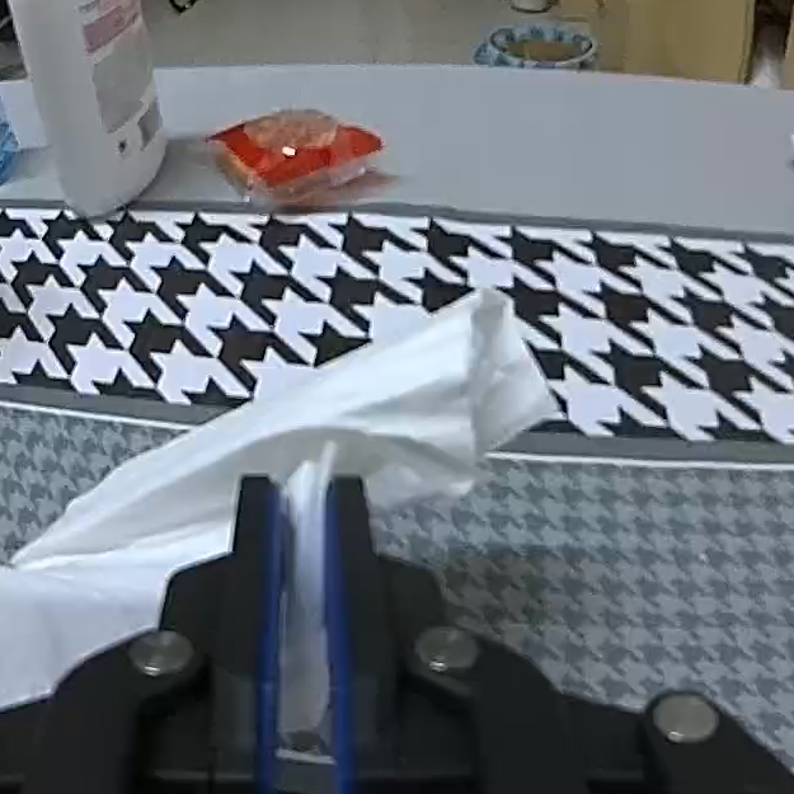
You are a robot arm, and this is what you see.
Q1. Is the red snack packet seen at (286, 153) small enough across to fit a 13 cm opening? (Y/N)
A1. Y

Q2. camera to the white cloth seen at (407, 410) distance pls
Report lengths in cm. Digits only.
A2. 11.8

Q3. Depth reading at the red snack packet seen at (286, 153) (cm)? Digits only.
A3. 34.8

